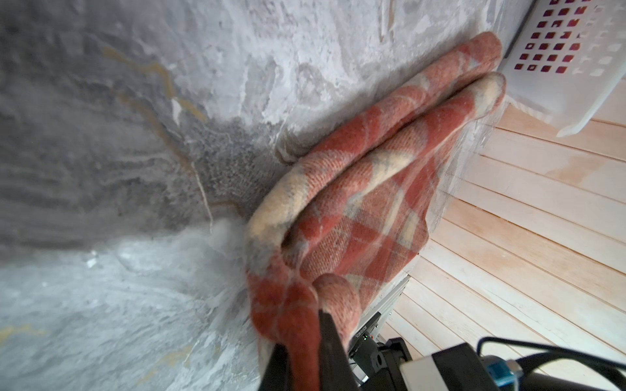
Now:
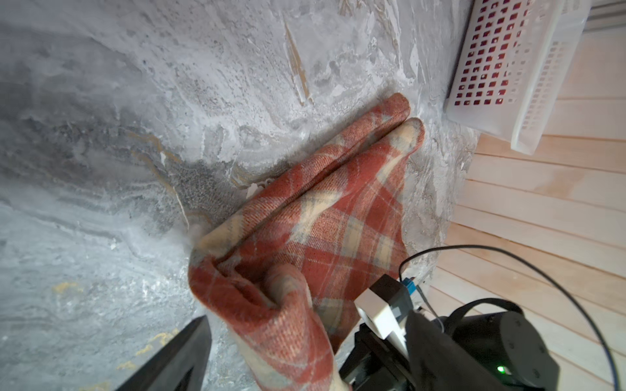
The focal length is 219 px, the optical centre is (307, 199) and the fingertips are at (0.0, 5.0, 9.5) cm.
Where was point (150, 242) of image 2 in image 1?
[154, 249]
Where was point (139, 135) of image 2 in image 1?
[130, 58]
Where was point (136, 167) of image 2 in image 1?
[127, 126]
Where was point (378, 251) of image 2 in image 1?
[404, 228]
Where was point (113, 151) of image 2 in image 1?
[75, 89]
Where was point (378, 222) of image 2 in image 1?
[413, 197]
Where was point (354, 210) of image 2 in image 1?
[404, 181]
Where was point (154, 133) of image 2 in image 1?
[161, 59]
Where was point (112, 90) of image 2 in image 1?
out of view
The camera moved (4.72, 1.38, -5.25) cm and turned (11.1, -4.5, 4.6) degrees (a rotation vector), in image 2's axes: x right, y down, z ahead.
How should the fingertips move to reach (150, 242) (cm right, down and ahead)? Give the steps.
Same point in image 1: (154, 249)
Lens distortion: small
With the camera's turn undone = (154, 249) rotated by (-11.1, 4.5, -4.6) degrees = (175, 304)
Disparity in y = 304 - 242 = 62 px
Pixels from centre = 304 - 199 = 105 px
Depth = (focal length * move down - pixels from centre * move ahead) / disparity = (219 * 1.38 - 105 * (-5.25)) / 62 = (302.22 - (-551.25)) / 62 = 853.47 / 62 = 13.8 cm
Right of the camera ~ -9.9 cm
Down from the camera ~ 2.5 cm
Offset = (right, down, depth) - fingertips = (-9.9, 2.5, 13.8) - (0.0, 5.0, 9.5) = (-9.9, -2.5, 4.3) cm
Between the fingers? no
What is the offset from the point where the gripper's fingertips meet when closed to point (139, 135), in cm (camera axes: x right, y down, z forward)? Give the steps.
Same point in image 1: (130, 58)
Lens distortion: small
With the camera's turn undone = (130, 58) rotated by (-11.1, 4.5, -4.6) degrees = (163, 129)
Disparity in x = 163 - 139 = 24 px
Pixels from centre = 163 - 307 = -144 px
Depth = (focal length * move right - pixels from centre * move ahead) / disparity = (219 * 4.72 - (-144) * (-5.25)) / 24 = (1033.68 - 756) / 24 = 277.68 / 24 = 11.6 cm
Right of the camera = (x - centre x) * depth / focal length = (139 - 307) * 11.6 / 219 = -8.9 cm
Down from the camera = (y - centre y) * depth / focal length = (135 - 199) * 11.6 / 219 = -3.4 cm
Offset = (right, down, depth) - fingertips = (-8.9, -3.4, 11.6) - (0.0, 5.0, 9.5) = (-8.9, -8.4, 2.1) cm
Between the fingers? no
